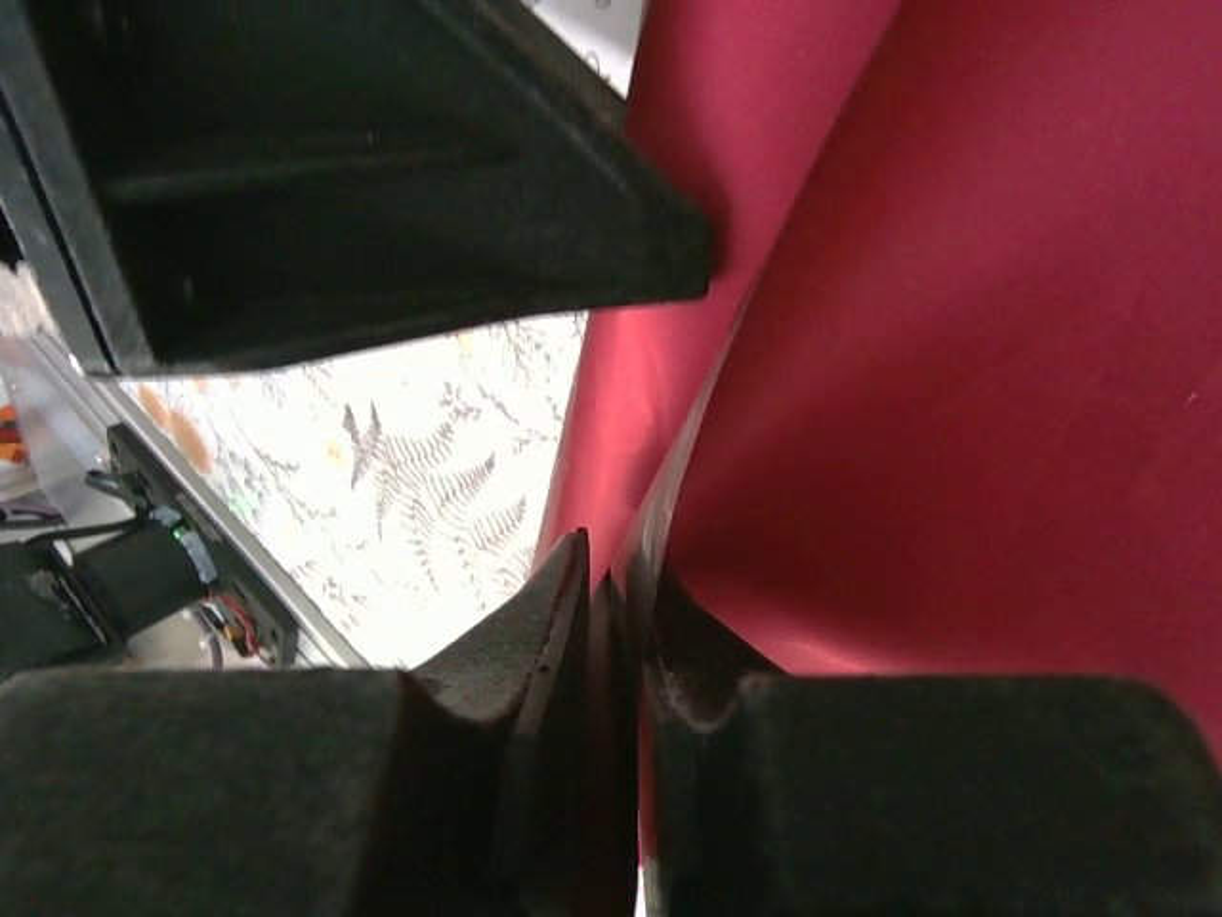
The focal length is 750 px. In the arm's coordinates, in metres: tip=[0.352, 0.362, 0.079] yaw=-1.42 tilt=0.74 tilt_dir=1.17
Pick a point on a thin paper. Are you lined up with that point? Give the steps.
Thin paper: at (955, 383)
Going straight down, the gripper lands at: (710, 473)
Gap right in the picture: about 0.044 m
Gap up in the picture: about 0.029 m
Picture right, in the arm's axes = (cos(yaw), sin(yaw)) = (cos(-1.42), sin(-1.42)) = (0.150, -0.989)
Picture up, in the arm's axes = (-sin(yaw), cos(yaw)) = (0.989, 0.150)
Move = gap right * picture right + gap up * picture up = 0.044 * (0.150, -0.989) + 0.029 * (0.989, 0.150) = (0.035, -0.039) m
New position = tip + move = (0.352, 0.362) + (0.035, -0.039) = (0.387, 0.323) m
Distance to move = sqrt(0.035^2 + (-0.039)^2) = 0.052 m
Lined up (within 0.02 m)? 0.052 >= 0.02, so no
